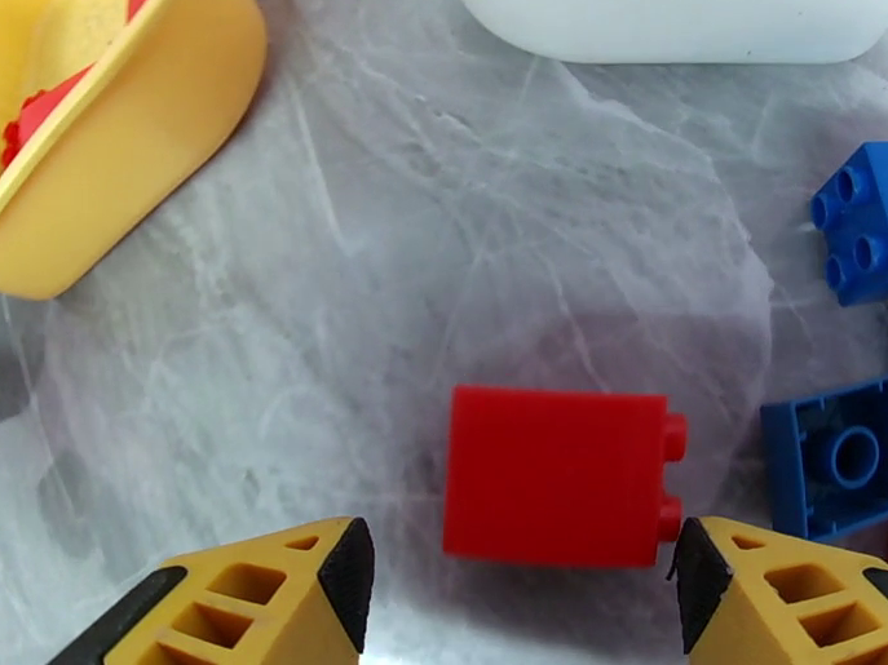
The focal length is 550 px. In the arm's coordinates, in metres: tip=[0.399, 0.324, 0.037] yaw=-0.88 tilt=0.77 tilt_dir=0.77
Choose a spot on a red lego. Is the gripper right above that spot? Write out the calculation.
Red lego: at (557, 475)
Going straight down, the gripper lands at: (530, 546)
Gap right in the picture: about 0.005 m
Gap up in the picture: about 0.014 m
Picture right, in the arm's axes = (cos(yaw), sin(yaw)) = (cos(-0.88), sin(-0.88)) = (0.637, -0.771)
Picture up, in the arm's axes = (-sin(yaw), cos(yaw)) = (0.771, 0.637)
Move = gap right * picture right + gap up * picture up = 0.005 * (0.637, -0.771) + 0.014 * (0.771, 0.637) = (0.014, 0.005) m
Goal = tip + move = (0.399, 0.324) + (0.014, 0.005) = (0.413, 0.329) m
Distance to move = sqrt(0.014^2 + 0.005^2) = 0.015 m
Lined up (within 0.02 m)? 0.015 < 0.02, so yes
